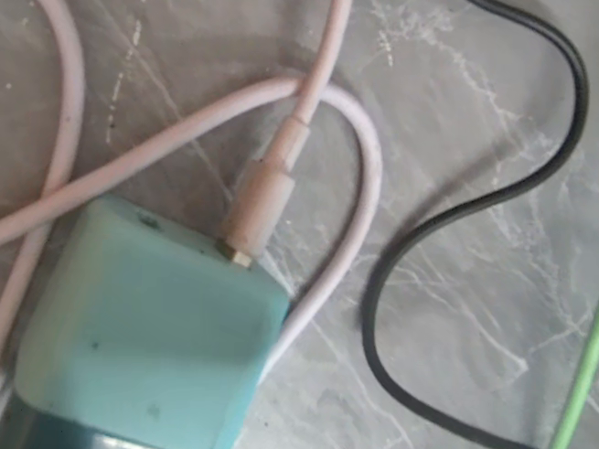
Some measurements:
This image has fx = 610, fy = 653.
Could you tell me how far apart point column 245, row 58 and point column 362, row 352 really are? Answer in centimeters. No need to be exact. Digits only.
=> 7
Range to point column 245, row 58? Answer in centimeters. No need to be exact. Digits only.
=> 13
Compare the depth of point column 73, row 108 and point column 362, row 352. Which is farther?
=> point column 362, row 352
